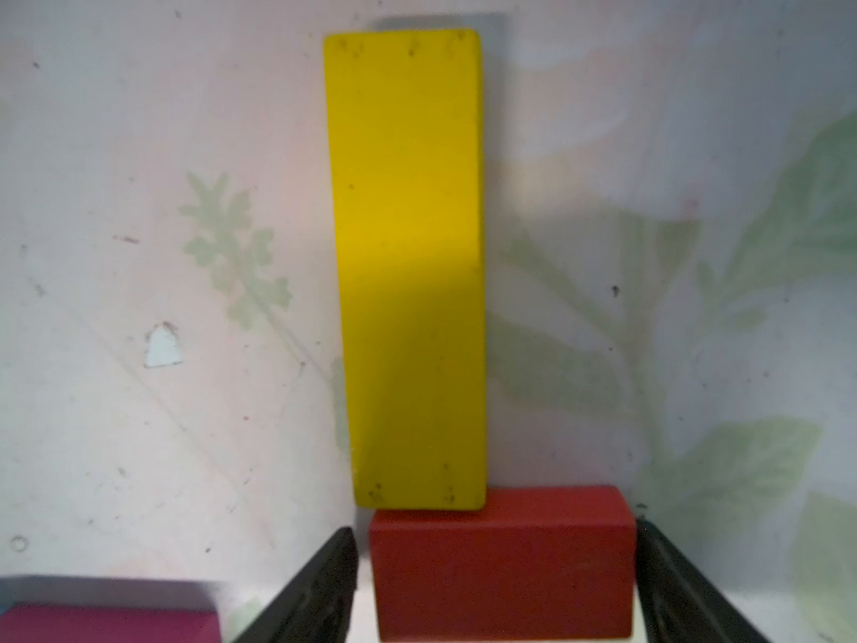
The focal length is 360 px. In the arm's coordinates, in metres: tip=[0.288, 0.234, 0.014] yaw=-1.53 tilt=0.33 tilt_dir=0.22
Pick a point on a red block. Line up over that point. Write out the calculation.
Red block: pixel (501, 561)
Going straight down, the gripper lands at: (483, 535)
Gap right in the picture ≈ 0.005 m
Gap up in the picture ≈ 0.006 m (as if seen from straight overhead; perspective puts the point's pixel below the landing spot)
Picture right, in the arm's axes = (cos(yaw), sin(yaw)) = (cos(-1.53), sin(-1.53)) = (0.041, -0.999)
Picture up, in the arm's axes = (-sin(yaw), cos(yaw)) = (0.999, 0.041)
Move = gap right × picture right + gap up × picture up = 0.005 × (0.041, -0.999) + 0.006 × (0.999, 0.041) = (0.006, -0.005) m
Target = tip + move = (0.288, 0.234) + (0.006, -0.005) = (0.294, 0.229) m
Distance to move = √(0.006² + (-0.005)²) = 0.008 m
Lined up to begin with (within 0.02 m)? 0.008 < 0.02, so yes
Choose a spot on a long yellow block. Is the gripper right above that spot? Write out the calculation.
Long yellow block: pixel (408, 267)
Going straight down, the gripper lands at: (483, 535)
Gap right in the picture ≈ -0.015 m
Gap up in the picture ≈ 0.065 m
Picture right, in the arm's axes = (cos(yaw), sin(yaw)) = (cos(-1.53), sin(-1.53)) = (0.041, -0.999)
Picture up, in the arm's axes = (-sin(yaw), cos(yaw)) = (0.999, 0.041)
Move = gap right × picture right + gap up × picture up = -0.015 × (0.041, -0.999) + 0.065 × (0.999, 0.041) = (0.064, 0.018) m
Target = tip + move = (0.288, 0.234) + (0.064, 0.018) = (0.352, 0.252) m
Distance to move = √(0.064² + 0.018²) = 0.066 m
Lined up (within 0.02 m)? 0.066 ≥ 0.02, so no
